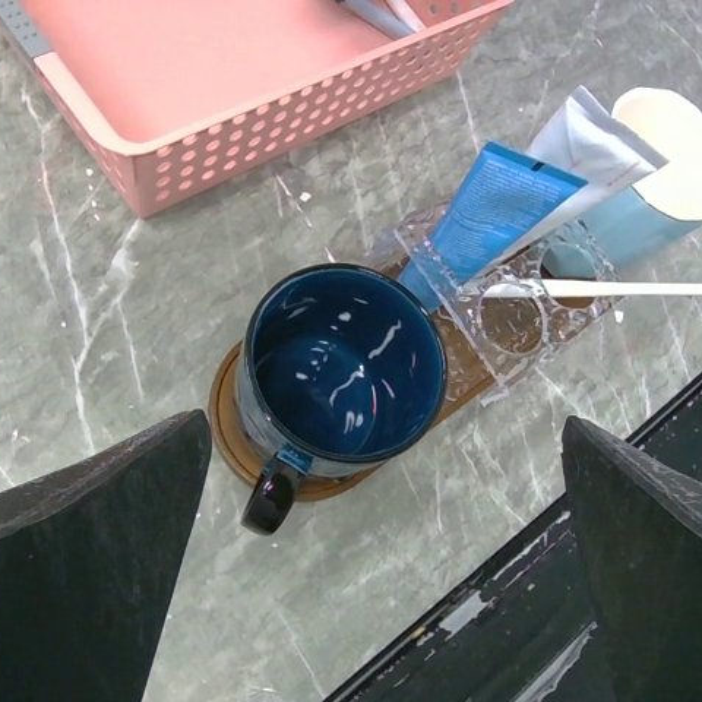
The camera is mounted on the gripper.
If the items were numbered upward starting from the bottom of the picture, which of the glossy dark blue mug seen at (340, 383) or the pale blue mug seen at (632, 230) gets the smaller number? Return JSON. -> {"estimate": "the glossy dark blue mug"}
Is the pixel column number of the pale blue mug seen at (632, 230) lower than that of the image's centre column? Return JSON. -> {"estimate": "no"}
Suppose the glossy dark blue mug seen at (340, 383) was accidentally set down in the pale blue mug seen at (632, 230)'s spot. To return it, should it go right or left in this view? Return JSON. -> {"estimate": "left"}
With sorted(objs, key=lambda o: o.x), would the tray seen at (193, 84) appear after or before a detection at the image's centre column? Return JSON. -> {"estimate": "before"}
